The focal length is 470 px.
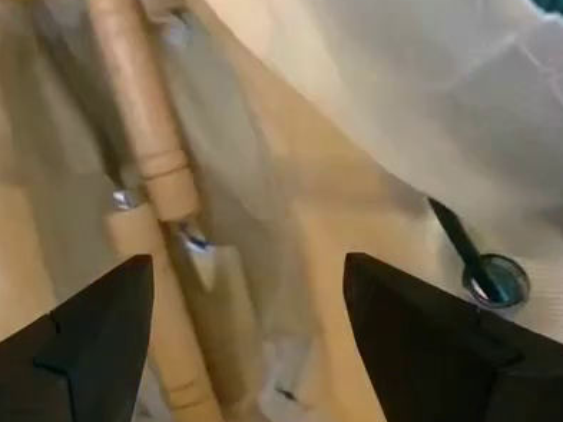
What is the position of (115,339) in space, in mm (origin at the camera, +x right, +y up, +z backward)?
(-27, -21, -73)

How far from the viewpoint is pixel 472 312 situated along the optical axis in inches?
3.21

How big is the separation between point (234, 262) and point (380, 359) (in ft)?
0.272

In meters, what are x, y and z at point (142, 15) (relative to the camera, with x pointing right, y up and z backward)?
(-0.049, 0.070, -0.159)

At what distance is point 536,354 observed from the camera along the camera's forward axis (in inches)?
2.74

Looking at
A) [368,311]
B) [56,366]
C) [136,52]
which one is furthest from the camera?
[136,52]

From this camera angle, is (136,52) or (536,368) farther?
(136,52)

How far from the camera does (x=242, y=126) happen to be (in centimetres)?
16.2

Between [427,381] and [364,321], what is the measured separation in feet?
0.073

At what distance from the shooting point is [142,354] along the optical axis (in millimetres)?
94

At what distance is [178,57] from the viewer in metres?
0.165

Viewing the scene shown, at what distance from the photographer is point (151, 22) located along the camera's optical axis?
0.162 metres

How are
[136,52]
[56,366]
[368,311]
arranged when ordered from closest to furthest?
[56,366], [368,311], [136,52]

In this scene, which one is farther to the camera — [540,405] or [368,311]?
[368,311]

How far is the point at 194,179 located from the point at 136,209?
0.024 metres

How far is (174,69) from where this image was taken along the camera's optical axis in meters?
0.165

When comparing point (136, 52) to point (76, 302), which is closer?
point (76, 302)

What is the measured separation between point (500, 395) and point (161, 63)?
14.4cm

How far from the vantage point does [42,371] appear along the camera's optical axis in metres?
0.055

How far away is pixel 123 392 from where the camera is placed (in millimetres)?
80

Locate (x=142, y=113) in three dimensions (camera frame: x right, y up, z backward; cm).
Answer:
(-4.8, 3.4, -15.5)

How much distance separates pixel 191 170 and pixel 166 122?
0.020 m
